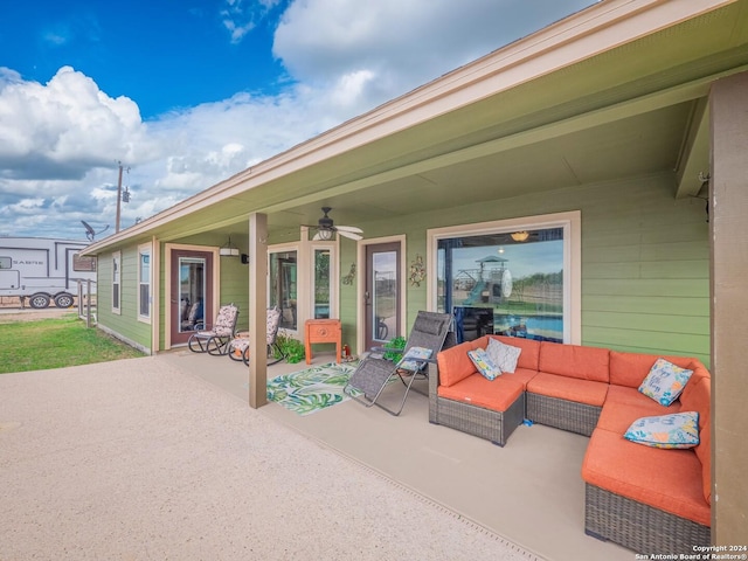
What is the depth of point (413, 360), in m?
3.895
